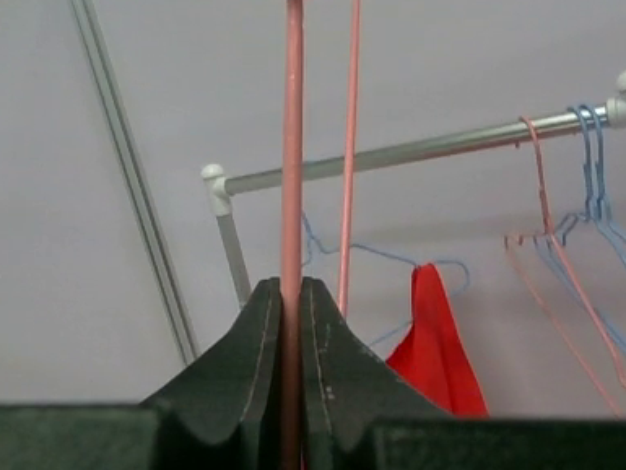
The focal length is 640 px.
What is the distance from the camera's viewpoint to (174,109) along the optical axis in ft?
3.392

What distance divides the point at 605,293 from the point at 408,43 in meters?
0.382

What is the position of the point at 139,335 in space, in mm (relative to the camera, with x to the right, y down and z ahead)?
(-311, 179, 1126)

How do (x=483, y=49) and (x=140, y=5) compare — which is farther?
(x=140, y=5)

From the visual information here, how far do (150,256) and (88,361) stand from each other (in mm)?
218

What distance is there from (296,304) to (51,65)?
102.1 cm

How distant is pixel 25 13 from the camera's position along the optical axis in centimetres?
97.8

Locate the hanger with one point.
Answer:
(291, 67)

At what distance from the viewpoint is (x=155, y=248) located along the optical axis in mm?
1149

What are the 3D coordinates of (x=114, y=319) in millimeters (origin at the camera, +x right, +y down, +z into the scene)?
(-343, 145, 1086)

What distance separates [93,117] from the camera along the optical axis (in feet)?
3.523

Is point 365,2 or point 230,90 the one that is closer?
point 365,2

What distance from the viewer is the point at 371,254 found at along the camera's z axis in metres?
0.915

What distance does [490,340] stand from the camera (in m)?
0.853

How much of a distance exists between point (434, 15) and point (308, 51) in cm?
18.8

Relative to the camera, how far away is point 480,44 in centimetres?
74.2

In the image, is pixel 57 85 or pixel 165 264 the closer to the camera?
pixel 57 85

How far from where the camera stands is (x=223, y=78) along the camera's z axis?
0.960 meters
